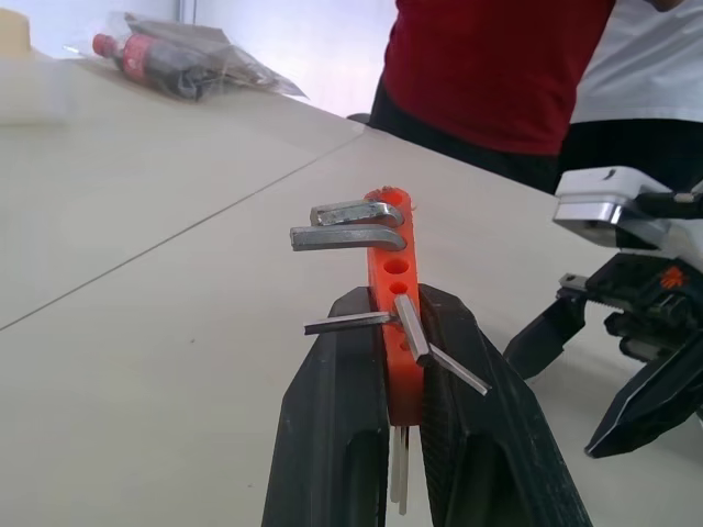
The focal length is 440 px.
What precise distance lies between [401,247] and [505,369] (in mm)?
28

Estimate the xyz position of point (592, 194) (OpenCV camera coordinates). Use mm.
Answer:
(110, -32, 198)

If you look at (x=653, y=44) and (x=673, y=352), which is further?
(x=653, y=44)

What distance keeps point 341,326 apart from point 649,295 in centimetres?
19.1

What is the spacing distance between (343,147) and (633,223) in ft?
1.473

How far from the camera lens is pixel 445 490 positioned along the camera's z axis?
0.065 m

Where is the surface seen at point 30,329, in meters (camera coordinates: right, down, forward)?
(-0.160, 0.032, 0.213)

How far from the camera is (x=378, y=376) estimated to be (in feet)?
0.216

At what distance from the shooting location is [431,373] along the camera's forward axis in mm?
70

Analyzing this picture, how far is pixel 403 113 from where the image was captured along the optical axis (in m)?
0.809

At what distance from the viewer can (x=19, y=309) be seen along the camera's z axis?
222mm

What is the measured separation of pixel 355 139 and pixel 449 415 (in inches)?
25.22

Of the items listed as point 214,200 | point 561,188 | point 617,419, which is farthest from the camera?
point 214,200

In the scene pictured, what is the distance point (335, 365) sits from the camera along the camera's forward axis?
0.221 feet

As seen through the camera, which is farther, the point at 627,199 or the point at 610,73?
the point at 610,73

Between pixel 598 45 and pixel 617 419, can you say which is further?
pixel 598 45

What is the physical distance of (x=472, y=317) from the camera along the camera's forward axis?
3.14 inches

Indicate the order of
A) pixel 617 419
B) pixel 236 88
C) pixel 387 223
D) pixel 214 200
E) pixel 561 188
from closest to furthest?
pixel 387 223 → pixel 617 419 → pixel 561 188 → pixel 214 200 → pixel 236 88

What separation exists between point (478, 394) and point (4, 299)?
256mm

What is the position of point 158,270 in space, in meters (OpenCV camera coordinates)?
(-0.123, 0.003, 0.275)

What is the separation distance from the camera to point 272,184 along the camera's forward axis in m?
0.424

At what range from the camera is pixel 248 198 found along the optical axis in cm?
38.8

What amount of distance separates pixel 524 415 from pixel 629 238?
17.8cm
